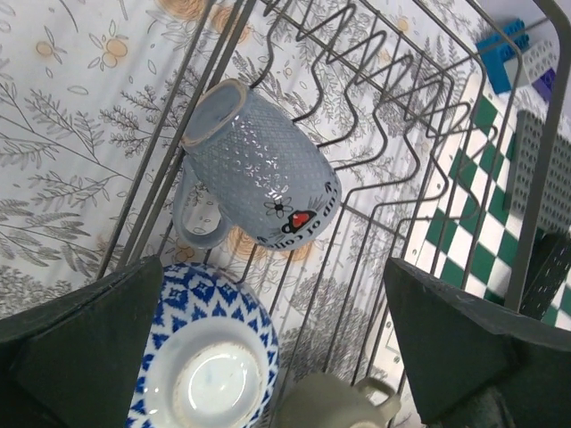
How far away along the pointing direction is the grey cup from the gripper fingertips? 5.9 centimetres.
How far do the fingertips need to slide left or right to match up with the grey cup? Left: 0.8 centimetres.
